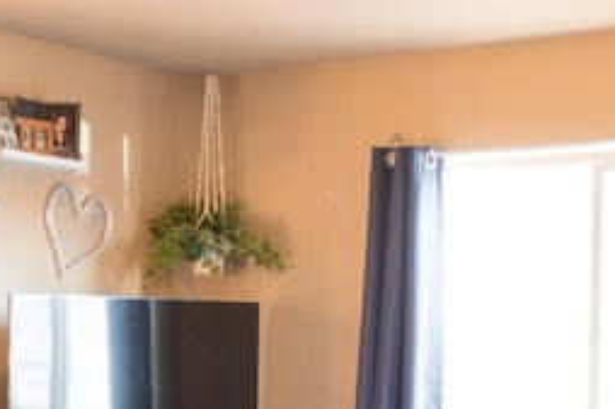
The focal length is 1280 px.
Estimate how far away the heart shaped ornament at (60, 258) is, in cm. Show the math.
Edge pixels: (62, 181), (62, 283)
Actual size ≈ 36.6 cm
Size in the image = 283 - 181 = 102 px
Distance from the camera = focal length × actual size / size in the image = 1280 × 36.6 / 102 = 459.3 cm
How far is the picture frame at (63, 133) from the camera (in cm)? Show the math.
Edge pixels: (60, 102), (60, 157)
Actual size ≈ 18.9 cm
Size in the image = 157 - 102 = 55 px
Distance from the camera = focal length × actual size / size in the image = 1280 × 18.9 / 55 = 439.9 cm
